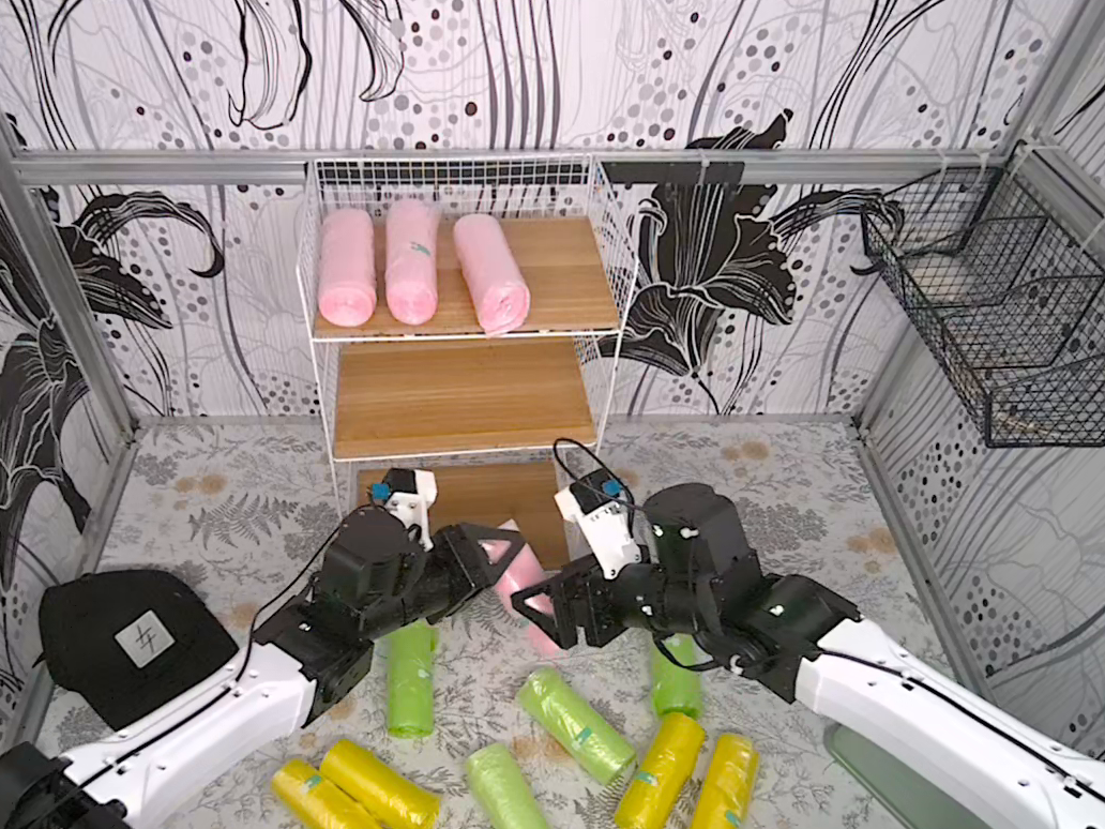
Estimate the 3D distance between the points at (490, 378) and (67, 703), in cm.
64.1
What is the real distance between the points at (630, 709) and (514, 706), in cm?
13.8
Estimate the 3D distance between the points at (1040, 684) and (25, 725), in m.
1.225
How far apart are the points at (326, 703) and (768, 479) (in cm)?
81.0
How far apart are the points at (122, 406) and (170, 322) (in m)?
0.185
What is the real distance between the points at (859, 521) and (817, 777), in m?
0.401
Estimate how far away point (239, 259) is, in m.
1.060
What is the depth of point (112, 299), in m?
1.094
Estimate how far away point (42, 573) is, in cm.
104.6
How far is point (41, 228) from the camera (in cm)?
98.7
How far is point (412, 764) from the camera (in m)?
0.893
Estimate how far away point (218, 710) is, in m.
0.529
